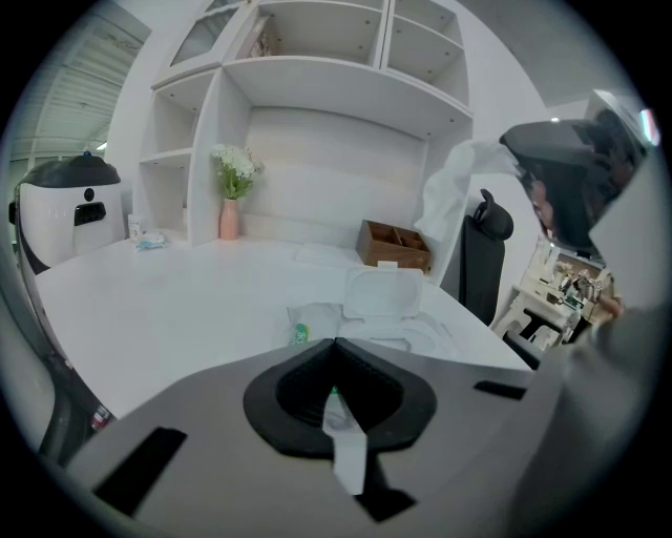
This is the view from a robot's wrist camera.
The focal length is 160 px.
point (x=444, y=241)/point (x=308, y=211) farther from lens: point (x=308, y=211)
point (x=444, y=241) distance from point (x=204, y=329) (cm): 55.1
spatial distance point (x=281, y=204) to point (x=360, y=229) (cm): 30.0
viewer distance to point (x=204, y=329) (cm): 14.0
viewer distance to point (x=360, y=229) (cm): 54.6
